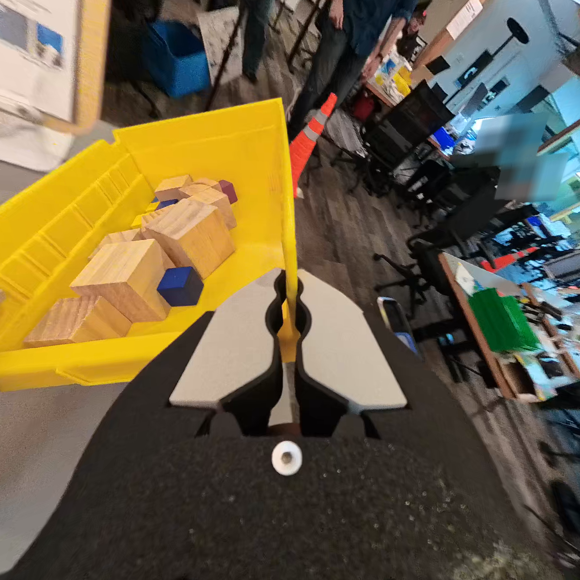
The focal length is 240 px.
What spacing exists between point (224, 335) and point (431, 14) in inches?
277.67

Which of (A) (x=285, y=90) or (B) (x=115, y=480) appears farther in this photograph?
(A) (x=285, y=90)

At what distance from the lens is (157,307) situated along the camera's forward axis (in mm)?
201

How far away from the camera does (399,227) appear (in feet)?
9.998

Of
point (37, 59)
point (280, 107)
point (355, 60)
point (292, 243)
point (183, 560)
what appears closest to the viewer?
point (183, 560)

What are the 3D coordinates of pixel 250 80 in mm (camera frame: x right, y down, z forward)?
(-421, -2259, 2620)

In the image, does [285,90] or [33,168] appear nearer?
[33,168]

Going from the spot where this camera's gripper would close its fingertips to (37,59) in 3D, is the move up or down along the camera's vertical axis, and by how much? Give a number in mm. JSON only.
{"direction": "up", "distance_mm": 300}

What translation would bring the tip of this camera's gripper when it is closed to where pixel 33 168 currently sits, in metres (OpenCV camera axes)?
(-0.453, -0.205, 0.287)

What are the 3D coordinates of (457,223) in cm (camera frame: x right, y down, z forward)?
(122.9, -49.0, 178.9)

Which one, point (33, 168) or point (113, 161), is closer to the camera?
point (113, 161)

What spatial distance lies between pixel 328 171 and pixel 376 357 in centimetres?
294.1

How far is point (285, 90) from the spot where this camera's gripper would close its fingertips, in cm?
379.3

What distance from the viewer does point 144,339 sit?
14.0 centimetres

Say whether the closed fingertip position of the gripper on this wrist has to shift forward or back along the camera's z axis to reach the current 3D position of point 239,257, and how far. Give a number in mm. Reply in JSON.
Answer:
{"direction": "forward", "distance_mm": 108}

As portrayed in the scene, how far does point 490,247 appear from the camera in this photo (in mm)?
4893

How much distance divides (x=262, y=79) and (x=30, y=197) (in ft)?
11.455

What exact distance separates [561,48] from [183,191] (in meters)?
8.532

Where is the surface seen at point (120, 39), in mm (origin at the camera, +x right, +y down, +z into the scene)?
(-779, -1149, 1116)

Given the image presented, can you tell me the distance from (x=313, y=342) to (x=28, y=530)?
0.428 meters

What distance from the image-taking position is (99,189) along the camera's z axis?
259 mm

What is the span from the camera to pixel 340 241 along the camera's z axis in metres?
2.166

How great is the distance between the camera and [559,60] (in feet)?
16.142

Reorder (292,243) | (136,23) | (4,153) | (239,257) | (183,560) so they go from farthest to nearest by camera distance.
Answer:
(136,23)
(4,153)
(239,257)
(292,243)
(183,560)

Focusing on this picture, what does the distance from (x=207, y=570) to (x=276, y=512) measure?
0.48 inches

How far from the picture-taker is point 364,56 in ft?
6.118

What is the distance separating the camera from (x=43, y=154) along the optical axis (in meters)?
0.450
